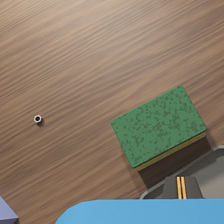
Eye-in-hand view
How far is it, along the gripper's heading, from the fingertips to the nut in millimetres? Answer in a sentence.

The forward offset of the nut from the gripper's fingertips along the gripper's axis is 234 millimeters.

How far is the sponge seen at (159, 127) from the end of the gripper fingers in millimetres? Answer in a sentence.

The distance separating the sponge seen at (159, 127) from the fingertips is 179 millimeters.

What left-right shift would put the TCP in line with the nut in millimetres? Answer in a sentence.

The left-right offset of the nut with respect to the end effector is 186 millimeters to the left.

